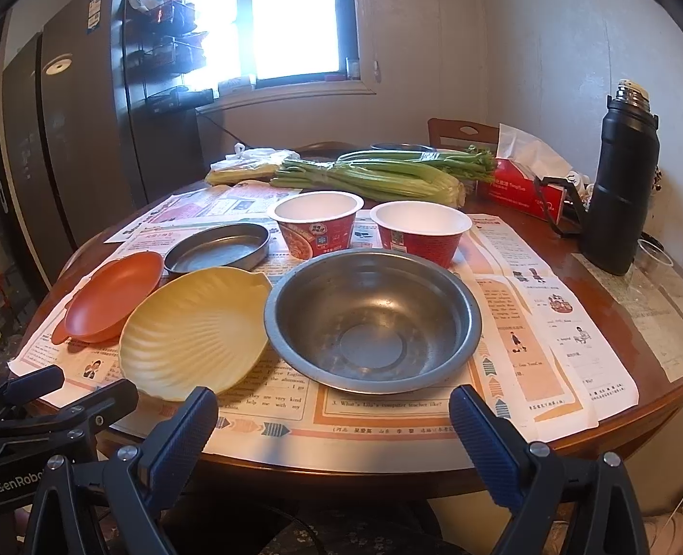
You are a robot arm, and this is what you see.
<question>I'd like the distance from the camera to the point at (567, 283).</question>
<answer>28.1 cm</answer>
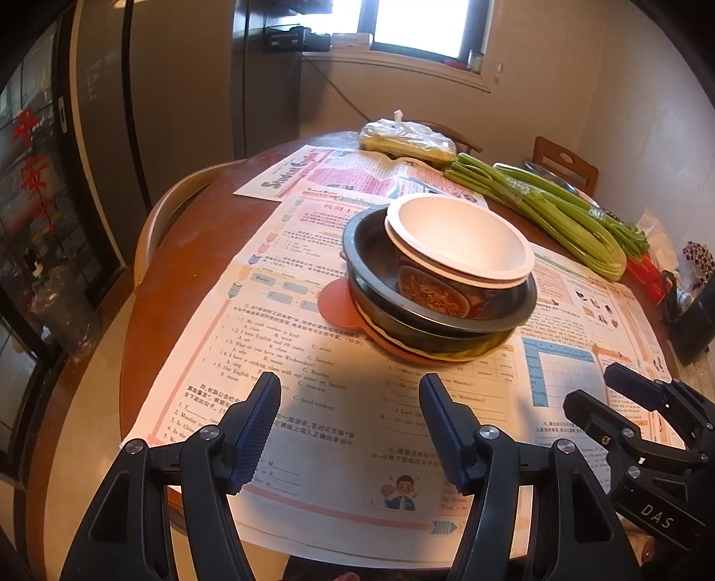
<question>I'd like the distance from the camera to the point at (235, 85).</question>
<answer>55.7 cm</answer>
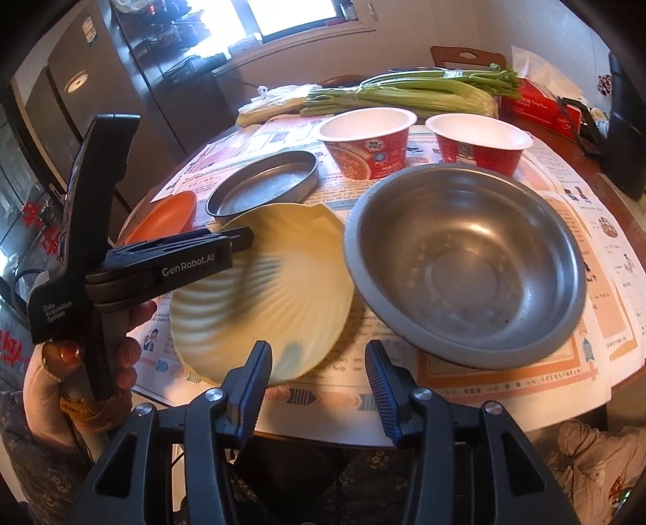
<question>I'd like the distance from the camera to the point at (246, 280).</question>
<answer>18.5 cm</answer>
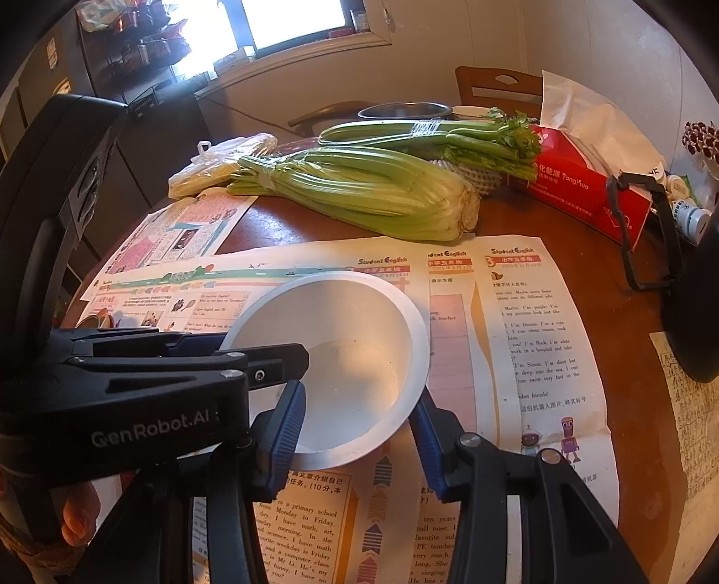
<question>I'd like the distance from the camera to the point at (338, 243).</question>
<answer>26.7 cm</answer>
